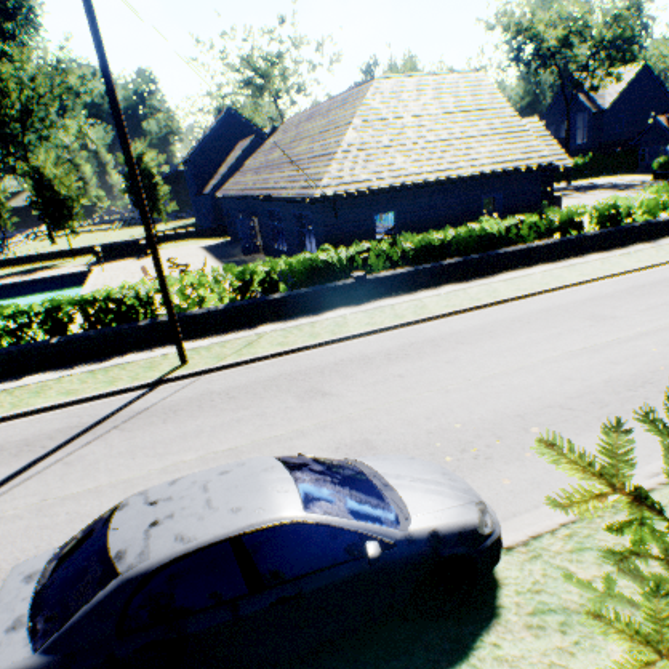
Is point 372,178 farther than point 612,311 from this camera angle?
Yes

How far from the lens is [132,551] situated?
4.22m

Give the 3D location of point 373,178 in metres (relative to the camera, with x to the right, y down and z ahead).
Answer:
(1.55, -5.88, 20.42)

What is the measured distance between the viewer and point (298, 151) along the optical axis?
2753 centimetres

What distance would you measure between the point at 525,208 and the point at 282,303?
12505 millimetres

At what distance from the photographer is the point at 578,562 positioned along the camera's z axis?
17.3ft

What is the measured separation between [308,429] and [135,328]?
8.51 metres

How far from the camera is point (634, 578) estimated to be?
158cm

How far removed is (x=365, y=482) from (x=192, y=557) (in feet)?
6.67

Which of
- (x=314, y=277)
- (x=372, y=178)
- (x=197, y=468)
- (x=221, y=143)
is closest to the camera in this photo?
(x=197, y=468)

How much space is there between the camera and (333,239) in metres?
20.3

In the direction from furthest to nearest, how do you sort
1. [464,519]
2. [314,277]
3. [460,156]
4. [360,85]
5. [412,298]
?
[360,85] > [460,156] > [314,277] > [412,298] > [464,519]

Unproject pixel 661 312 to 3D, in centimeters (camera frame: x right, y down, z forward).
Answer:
(844, -53, 1295)

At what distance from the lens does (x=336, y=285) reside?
17.5 metres

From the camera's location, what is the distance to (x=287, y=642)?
428 centimetres

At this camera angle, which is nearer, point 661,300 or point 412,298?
point 661,300

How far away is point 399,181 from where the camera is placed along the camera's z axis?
20488 mm

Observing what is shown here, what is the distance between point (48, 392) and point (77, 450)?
3819 millimetres

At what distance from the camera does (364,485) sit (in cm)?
535

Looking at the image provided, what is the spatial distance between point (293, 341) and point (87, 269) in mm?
26664

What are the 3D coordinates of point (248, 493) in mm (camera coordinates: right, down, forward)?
(-805, 1512, 4733)

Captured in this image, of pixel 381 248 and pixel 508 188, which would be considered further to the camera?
pixel 508 188

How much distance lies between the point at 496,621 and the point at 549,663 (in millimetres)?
606
